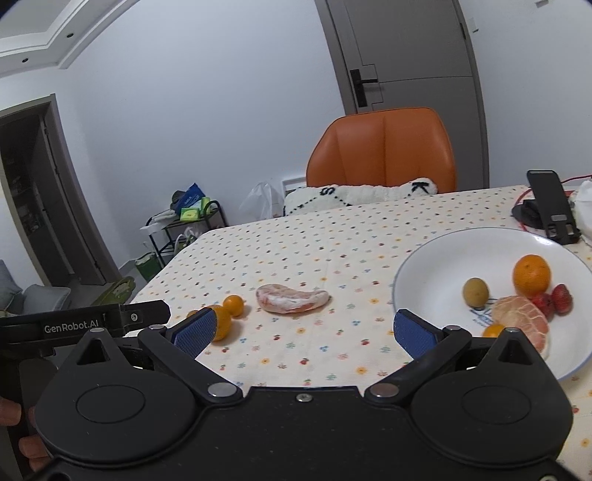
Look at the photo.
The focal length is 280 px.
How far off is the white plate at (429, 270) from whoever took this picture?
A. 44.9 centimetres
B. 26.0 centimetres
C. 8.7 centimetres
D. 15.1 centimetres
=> B. 26.0 centimetres
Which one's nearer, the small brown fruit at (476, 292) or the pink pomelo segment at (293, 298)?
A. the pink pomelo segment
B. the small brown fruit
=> B. the small brown fruit
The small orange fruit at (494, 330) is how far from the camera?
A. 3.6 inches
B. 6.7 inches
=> B. 6.7 inches
